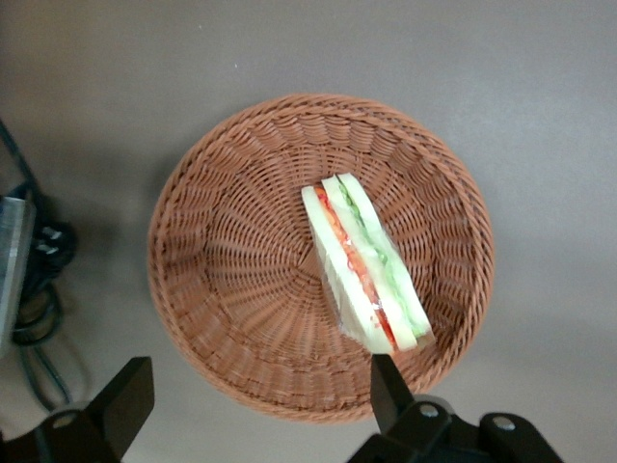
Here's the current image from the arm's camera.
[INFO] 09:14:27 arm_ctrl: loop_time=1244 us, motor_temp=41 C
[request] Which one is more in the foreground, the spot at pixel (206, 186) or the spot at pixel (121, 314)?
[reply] the spot at pixel (206, 186)
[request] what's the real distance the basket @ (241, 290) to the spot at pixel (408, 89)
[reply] 9.5in
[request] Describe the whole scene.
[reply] A wrapped triangular sandwich with white bread and red and green layers lies in a round brown woven basket on a plain grey surface. Black gripper parts reach in from the bottom edge. On the left there is a metallic object with black cables beside it.
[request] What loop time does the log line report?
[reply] 1244 us
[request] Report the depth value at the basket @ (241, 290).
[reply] 14.4in
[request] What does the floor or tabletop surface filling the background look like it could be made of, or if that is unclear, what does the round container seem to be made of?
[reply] The round container seems to be made of woven wicker or a wicker-like material.
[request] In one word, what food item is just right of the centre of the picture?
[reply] Sandwich
